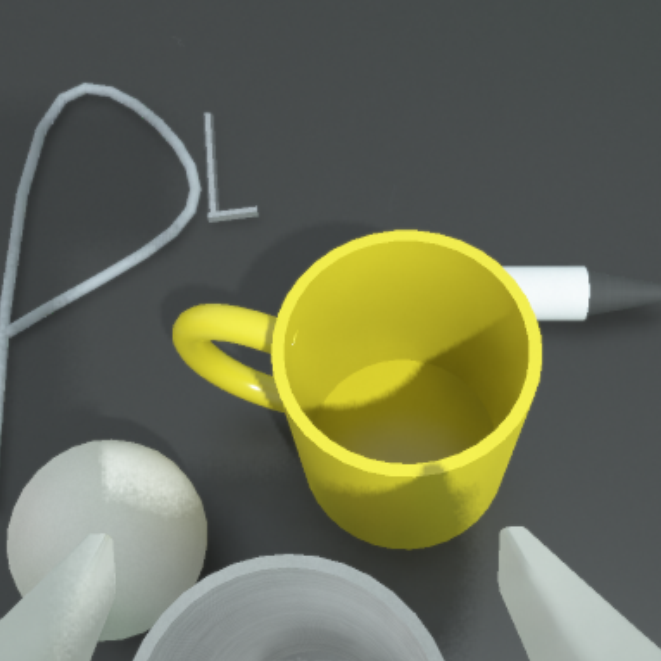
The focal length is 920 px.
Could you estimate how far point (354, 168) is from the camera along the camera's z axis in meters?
0.345

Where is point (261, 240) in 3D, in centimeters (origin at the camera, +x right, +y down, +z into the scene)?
(-2.5, -3.3, 33.5)

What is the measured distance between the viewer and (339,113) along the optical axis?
356 mm

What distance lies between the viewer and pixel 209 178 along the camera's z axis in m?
0.343

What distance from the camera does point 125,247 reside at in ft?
1.107

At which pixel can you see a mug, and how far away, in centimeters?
[389,380], 30.4 centimeters

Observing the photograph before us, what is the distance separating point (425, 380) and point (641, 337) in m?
0.073

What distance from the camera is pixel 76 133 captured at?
36.1 centimetres

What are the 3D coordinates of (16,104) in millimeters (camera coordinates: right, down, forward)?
(-128, -92, 369)

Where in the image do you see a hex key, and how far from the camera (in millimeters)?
(213, 180), 343 millimeters

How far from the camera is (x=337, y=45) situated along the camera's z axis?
0.370 m

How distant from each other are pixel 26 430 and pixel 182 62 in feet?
0.531

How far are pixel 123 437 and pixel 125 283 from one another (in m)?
0.059

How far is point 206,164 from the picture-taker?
0.347 m

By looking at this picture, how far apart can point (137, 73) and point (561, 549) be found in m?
0.244

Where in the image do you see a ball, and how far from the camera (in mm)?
(121,508), 240 mm

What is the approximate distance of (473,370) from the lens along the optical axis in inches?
11.32
